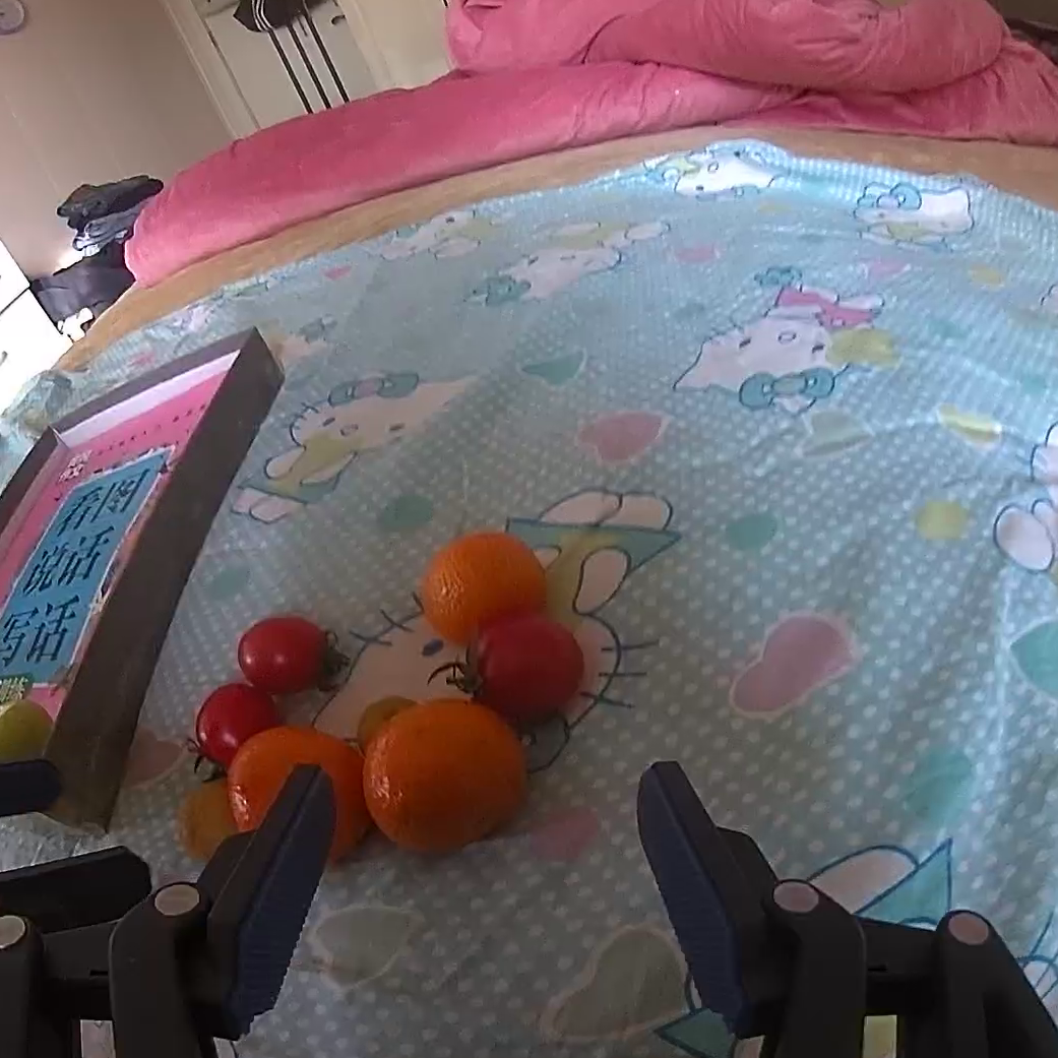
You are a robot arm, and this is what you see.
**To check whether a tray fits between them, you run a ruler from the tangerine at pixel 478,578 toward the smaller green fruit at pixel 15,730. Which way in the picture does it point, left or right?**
left

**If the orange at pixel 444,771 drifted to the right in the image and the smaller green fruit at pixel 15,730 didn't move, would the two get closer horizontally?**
no

